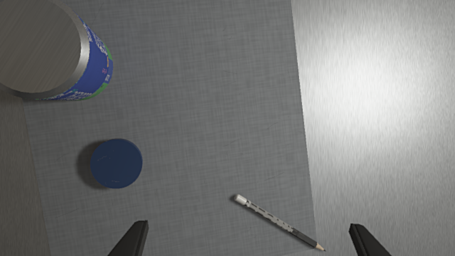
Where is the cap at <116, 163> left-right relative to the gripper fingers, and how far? 11.4 centimeters left, roughly.
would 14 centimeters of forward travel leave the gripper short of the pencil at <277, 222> Yes.
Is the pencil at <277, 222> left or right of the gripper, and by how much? 4.5 centimeters right.
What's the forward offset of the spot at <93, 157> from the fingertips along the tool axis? Looks like 17.1 centimeters.
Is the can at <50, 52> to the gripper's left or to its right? Left, I think.
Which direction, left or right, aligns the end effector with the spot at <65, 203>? Should be left.
